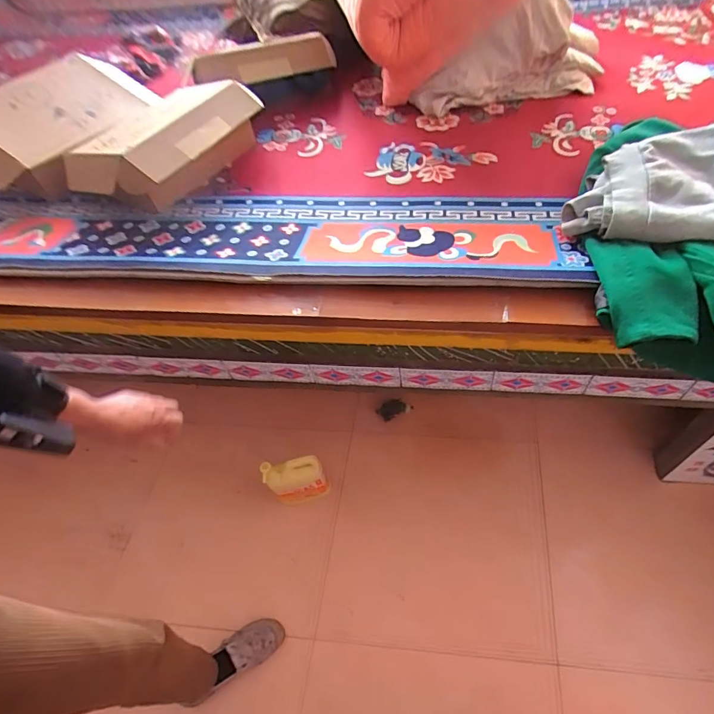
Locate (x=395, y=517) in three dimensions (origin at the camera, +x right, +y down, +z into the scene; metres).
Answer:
(0.123, 0.490, 1.196)

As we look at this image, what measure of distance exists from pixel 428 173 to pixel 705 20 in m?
1.089

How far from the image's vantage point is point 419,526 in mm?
1170

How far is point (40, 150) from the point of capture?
116.5 centimetres

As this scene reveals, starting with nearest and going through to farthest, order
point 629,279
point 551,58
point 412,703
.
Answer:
point 629,279 < point 412,703 < point 551,58

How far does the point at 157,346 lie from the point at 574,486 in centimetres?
121.4

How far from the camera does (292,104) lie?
1.272m

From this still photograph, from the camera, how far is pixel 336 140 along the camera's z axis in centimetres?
119.8

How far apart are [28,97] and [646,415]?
6.055 feet

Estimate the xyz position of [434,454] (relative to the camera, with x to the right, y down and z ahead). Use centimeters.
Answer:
(25.3, 31.5, 126.4)

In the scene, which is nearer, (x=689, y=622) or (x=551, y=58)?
(x=689, y=622)

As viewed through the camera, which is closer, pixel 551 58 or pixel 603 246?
pixel 603 246

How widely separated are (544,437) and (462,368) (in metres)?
0.612

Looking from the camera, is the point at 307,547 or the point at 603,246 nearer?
the point at 603,246

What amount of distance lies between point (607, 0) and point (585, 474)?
1591 mm

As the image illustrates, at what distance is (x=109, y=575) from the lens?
119.2 cm

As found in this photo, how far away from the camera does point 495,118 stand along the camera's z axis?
1153 millimetres

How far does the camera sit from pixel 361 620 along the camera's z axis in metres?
0.991

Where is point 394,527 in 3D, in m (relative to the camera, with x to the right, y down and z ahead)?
(0.116, 0.513, 1.180)

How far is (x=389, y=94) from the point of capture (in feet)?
4.181

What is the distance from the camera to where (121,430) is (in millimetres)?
586

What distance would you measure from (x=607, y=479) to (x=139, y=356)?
1.336m

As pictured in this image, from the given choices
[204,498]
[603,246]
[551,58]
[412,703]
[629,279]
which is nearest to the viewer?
[629,279]
